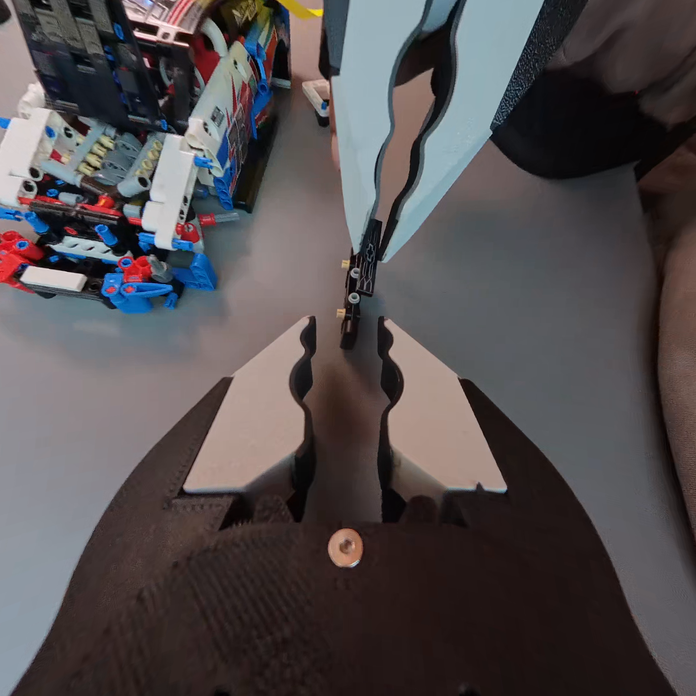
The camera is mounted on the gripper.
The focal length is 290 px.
- Am I right that the point at x=310, y=156 is closer to the camera than the point at x=628, y=351, or not?
[A] Yes [B] No
- [B]
- For this image, determine the depth of the point at x=649, y=326.
[A] 185.6 centimeters [B] 20.4 centimeters [C] 88.9 centimeters [D] 42.6 centimeters
- [B]
- How far from the point at x=310, y=156 is the point at x=235, y=111?
[A] 6.2 centimeters [B] 2.8 centimeters [C] 1.3 centimeters
- [A]
- how far away is the point at x=274, y=22 from the camera in this shot
[A] 21.2 centimeters [B] 79.8 centimeters [C] 41.1 centimeters
- [A]
- Give me the depth of the point at x=650, y=588.
[A] 14.0 centimeters [B] 29.6 centimeters [C] 3.2 centimeters [D] 6.7 centimeters
- [A]
- How much distance separates the camera from the point at x=41, y=206?
[A] 14.0 centimeters [B] 62.5 centimeters [C] 132.1 centimeters [D] 29.5 centimeters
- [A]
- The point at x=628, y=351 and the point at x=650, y=588: distance?
[A] 13.1 centimeters [B] 7.3 centimeters
- [A]
- Please determine how far apart the point at x=274, y=22 and the point at x=41, y=206 are.
[A] 10.1 centimeters [B] 5.0 centimeters [C] 20.6 centimeters
- [C]
